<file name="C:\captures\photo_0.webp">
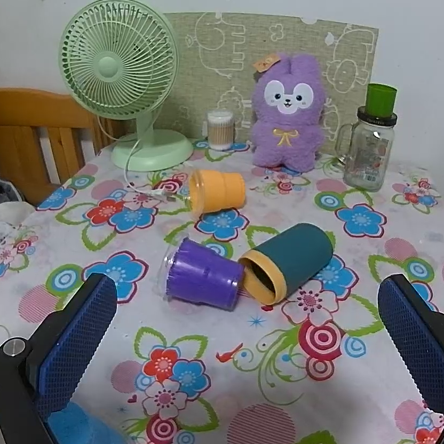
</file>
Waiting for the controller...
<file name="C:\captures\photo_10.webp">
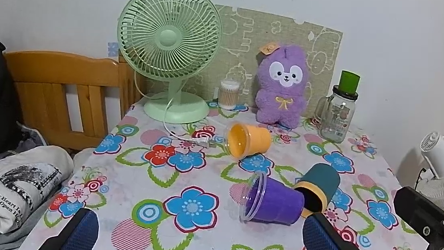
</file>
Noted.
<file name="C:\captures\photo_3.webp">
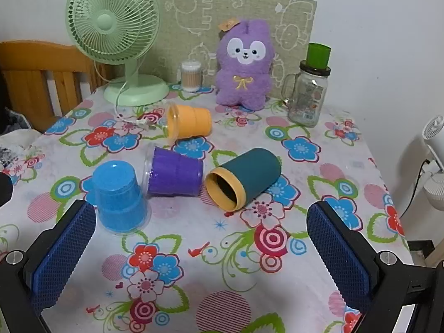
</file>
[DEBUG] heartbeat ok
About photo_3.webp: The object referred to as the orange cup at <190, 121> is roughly 93 millimetres long.
